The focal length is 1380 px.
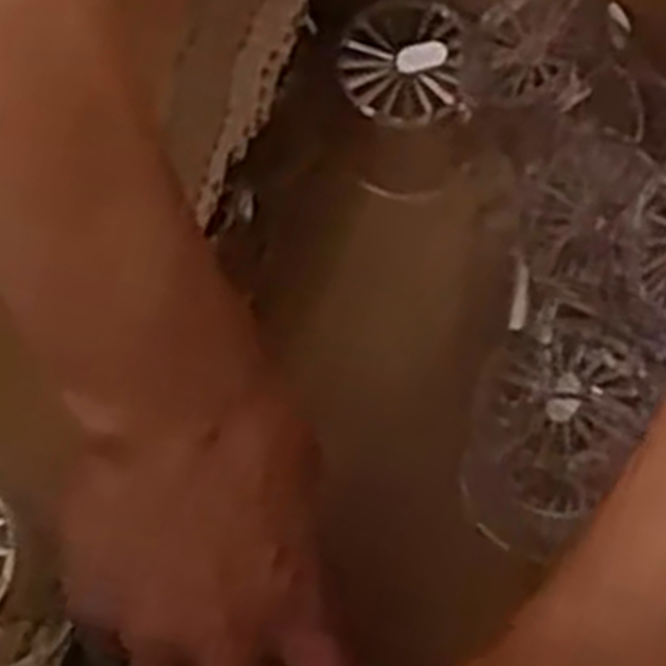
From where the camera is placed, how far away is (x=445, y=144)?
1.685 feet

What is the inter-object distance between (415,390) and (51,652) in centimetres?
21.2

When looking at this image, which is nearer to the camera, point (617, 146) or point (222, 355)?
point (222, 355)

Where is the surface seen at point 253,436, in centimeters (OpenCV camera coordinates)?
(-2.1, 2.8, 36.9)

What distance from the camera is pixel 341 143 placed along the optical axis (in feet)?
1.744

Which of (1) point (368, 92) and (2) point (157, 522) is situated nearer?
(2) point (157, 522)

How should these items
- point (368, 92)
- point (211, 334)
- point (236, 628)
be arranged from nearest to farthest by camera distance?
point (211, 334)
point (236, 628)
point (368, 92)

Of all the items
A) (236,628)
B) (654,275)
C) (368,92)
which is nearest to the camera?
(236,628)

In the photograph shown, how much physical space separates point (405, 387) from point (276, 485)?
20.9cm

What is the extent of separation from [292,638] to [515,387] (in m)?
0.112

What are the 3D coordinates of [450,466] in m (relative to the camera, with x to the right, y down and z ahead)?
(0.050, 0.057, 0.584)

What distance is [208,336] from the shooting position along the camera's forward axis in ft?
1.100

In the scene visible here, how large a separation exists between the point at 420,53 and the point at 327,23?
3.6 cm

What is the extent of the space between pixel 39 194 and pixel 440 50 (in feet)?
0.813

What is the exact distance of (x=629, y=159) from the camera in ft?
1.473

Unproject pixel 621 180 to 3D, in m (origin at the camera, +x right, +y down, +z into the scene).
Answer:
(0.094, -0.050, 0.451)

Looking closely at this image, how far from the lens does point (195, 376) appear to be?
0.337 meters

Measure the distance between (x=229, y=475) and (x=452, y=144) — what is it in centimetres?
19.4

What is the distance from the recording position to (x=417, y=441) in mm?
585

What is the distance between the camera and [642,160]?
0.447m

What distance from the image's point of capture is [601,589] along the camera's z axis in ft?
0.944

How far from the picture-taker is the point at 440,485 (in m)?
0.585
